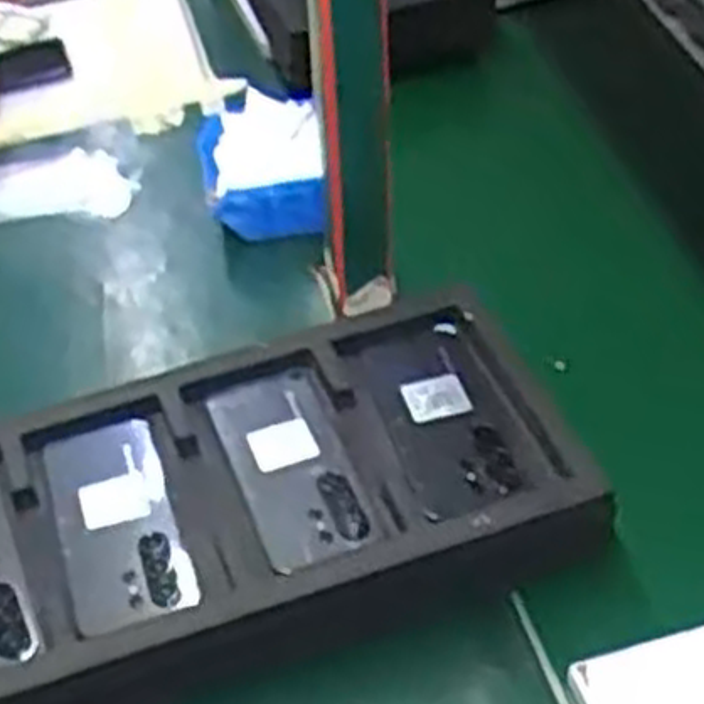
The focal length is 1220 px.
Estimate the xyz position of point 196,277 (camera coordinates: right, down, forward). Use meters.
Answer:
(-0.143, -0.068, 1.122)

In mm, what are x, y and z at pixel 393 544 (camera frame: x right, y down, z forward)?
(26, 122, 768)

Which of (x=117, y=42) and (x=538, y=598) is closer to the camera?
(x=538, y=598)

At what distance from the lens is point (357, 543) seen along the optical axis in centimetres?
78.1

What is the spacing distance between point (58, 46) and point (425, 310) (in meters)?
0.663

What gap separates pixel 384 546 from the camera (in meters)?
0.768

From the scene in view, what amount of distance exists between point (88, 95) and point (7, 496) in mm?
663

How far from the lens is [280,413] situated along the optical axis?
86.7 centimetres

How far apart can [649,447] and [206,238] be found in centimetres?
72.4

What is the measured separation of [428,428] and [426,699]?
0.603ft

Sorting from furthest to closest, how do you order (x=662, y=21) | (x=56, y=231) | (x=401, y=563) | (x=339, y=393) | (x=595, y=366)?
(x=595, y=366), (x=662, y=21), (x=56, y=231), (x=339, y=393), (x=401, y=563)

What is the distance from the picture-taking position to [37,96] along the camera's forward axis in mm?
1370

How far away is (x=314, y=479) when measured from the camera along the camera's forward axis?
2.681 ft

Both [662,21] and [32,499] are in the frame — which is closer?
[32,499]

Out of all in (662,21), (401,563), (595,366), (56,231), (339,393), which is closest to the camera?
(401,563)

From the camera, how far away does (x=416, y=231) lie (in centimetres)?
157.7

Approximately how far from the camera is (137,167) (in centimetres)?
126.6

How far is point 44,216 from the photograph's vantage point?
1.211m

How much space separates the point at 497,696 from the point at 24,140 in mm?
849

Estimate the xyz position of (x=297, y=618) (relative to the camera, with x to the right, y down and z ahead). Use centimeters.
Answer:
(-3.4, 16.6, 74.8)

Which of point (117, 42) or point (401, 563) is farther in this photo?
point (117, 42)

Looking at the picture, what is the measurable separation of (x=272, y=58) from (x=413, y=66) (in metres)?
0.164

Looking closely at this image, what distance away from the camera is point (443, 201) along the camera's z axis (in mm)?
1536
